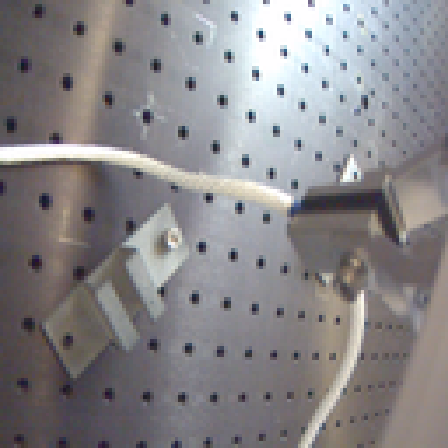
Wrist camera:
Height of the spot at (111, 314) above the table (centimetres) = 2.8
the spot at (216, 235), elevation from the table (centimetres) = 0.0
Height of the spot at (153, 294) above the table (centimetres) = 2.8
